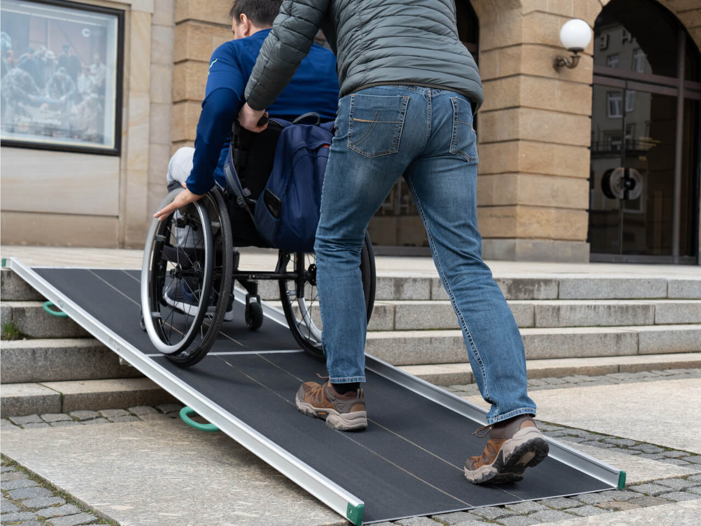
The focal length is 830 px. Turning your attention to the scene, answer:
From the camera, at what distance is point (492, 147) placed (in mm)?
12469

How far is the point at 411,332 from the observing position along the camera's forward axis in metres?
5.43

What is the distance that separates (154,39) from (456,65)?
8.14 meters

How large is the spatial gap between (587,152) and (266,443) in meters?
10.9

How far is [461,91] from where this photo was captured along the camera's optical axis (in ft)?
9.22

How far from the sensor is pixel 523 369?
2707mm

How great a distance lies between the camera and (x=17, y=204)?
951 centimetres

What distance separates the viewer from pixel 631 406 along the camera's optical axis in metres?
4.46

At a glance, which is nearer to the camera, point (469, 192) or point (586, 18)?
point (469, 192)

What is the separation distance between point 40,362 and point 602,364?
3692 millimetres

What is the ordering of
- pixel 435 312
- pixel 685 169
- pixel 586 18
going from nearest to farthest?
pixel 435 312 → pixel 586 18 → pixel 685 169

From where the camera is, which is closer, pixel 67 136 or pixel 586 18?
pixel 67 136

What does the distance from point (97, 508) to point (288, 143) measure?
5.12 ft

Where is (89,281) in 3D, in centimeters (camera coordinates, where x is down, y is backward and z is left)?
(10, -455, 143)

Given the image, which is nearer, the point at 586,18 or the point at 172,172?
the point at 172,172

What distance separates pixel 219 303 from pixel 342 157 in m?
0.78

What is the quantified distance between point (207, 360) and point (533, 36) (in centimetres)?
987

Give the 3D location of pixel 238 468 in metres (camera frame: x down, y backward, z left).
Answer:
(0.74, -3.00, 0.40)

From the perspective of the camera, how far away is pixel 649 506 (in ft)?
8.75

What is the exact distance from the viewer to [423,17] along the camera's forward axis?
2789 mm

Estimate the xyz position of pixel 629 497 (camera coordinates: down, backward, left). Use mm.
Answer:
(777, -2764, -926)

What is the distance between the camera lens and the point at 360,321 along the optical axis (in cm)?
297

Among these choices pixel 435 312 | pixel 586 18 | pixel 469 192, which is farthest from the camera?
pixel 586 18
